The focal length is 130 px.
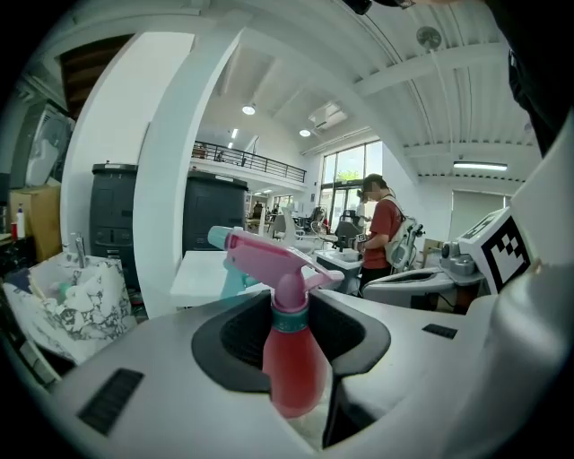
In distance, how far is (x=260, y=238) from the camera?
0.303 ft

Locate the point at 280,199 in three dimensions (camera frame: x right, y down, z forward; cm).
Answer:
(-38.6, -147.8, 684.6)

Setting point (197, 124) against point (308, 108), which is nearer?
point (197, 124)

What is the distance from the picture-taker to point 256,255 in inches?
3.47

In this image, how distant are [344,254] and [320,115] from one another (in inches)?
219.77

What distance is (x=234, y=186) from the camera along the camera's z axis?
100.2 cm

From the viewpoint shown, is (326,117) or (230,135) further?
(230,135)

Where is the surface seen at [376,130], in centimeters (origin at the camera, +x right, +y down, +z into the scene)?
(141.4, -156.9, 165.9)

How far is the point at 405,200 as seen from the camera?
337.0 cm

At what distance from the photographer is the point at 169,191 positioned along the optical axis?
0.506 metres

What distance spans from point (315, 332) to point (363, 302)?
0.135 ft

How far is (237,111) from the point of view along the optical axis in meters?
4.392

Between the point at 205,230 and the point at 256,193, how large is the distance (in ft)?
19.782

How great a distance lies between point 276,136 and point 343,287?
270.41 inches

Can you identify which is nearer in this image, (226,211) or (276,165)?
(226,211)

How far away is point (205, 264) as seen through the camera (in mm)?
662

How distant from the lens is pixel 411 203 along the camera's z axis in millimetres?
3233
